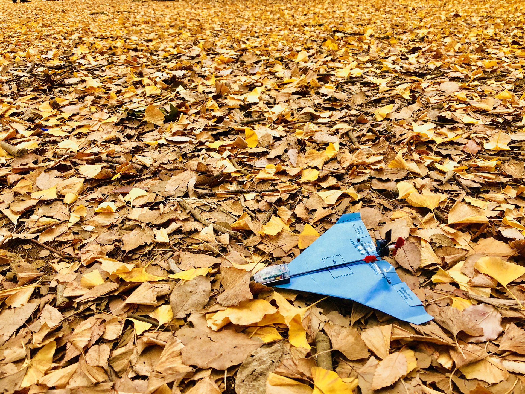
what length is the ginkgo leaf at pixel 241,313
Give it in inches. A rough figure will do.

About 3 inches.

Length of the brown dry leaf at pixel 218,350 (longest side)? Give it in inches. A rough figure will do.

About 3 inches.

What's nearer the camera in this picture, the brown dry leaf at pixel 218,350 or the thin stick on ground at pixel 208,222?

The brown dry leaf.

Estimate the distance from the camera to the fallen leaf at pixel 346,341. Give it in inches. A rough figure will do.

About 14 inches.

